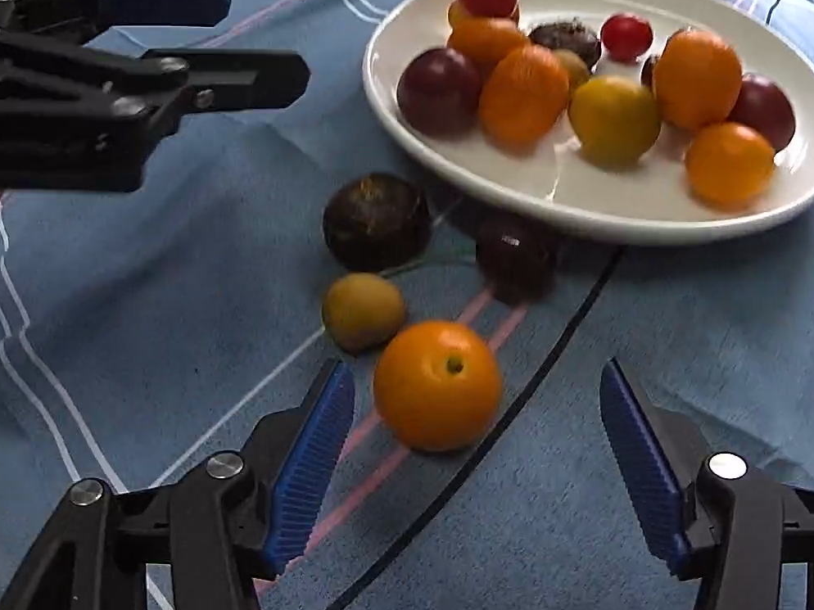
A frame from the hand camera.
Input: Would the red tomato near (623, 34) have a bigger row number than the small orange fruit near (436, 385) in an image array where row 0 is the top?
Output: no
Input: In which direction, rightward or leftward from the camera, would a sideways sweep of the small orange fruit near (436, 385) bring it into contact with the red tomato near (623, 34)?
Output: rightward
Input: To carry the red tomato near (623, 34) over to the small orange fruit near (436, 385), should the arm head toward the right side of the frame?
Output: no
